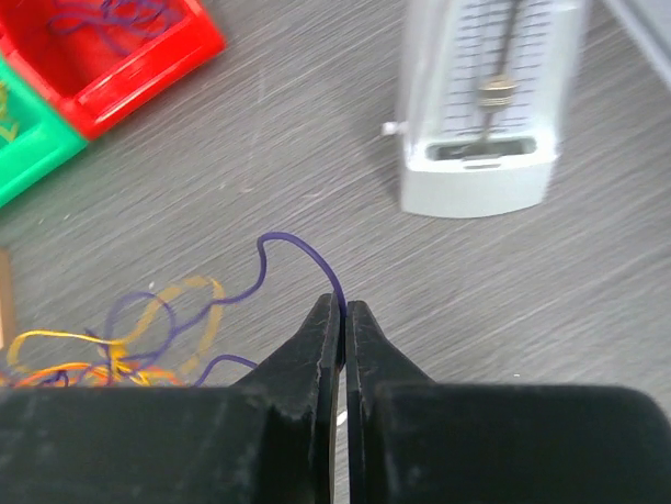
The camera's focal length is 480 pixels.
[INFO] estimated 3D distance, pixel (573,412) to pixel (660,129): 341 millimeters
[INFO] viewer distance to pixel (505,15): 163 millimeters
[INFO] farther item, pixel (645,103) vs pixel (573,412): Pixel (645,103)
[INFO] camera depth of pixel (271,116): 349 millimeters
[INFO] measured depth of pixel (660,129): 298 millimeters
[INFO] distance from camera to pixel (236,289): 331 millimeters
[INFO] depth to pixel (330,156): 335 millimeters
[INFO] true distance pixel (645,103) to pixel (271,116): 254 millimeters
